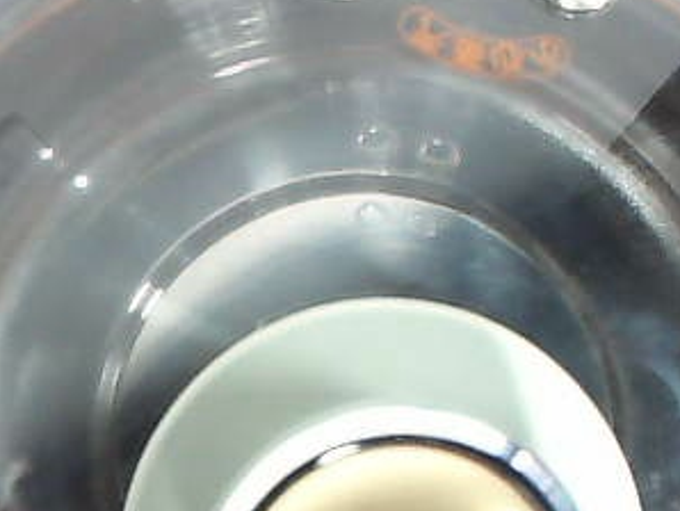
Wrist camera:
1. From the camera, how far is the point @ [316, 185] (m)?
0.268 metres
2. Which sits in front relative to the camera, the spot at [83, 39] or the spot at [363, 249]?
the spot at [83, 39]
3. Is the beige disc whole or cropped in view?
Cropped
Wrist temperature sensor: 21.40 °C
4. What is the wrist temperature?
The wrist temperature sensor reads 21.40 °C.
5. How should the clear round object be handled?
Gently, without knocking it
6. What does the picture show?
A close-up of a clear, shiny round object with an orange marking, and a pale ring around a beige centre at the bottom.
